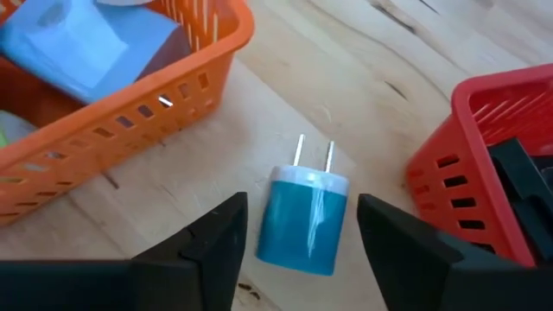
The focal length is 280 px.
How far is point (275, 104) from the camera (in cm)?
13.8
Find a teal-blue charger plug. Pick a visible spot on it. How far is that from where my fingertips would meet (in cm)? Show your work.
Where the fingertips would meet: pixel (303, 205), depth ≈ 10.9 cm
Teal-blue charger plug: pixel (304, 224), depth ≈ 10.7 cm
Forward = object depth - fingertip depth = 10.7 - 10.9 = -0.2 cm
Right of the fingertips ≈ 0.0 cm
Down from the fingertips ≈ 0.7 cm
Distance = √(forward² + right² + down²) = √((-0.2)² + 0.0² + 0.7²) = 0.7 cm
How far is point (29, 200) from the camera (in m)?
0.105
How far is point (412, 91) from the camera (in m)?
0.145
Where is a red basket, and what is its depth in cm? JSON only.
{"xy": [484, 155], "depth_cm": 7.8}
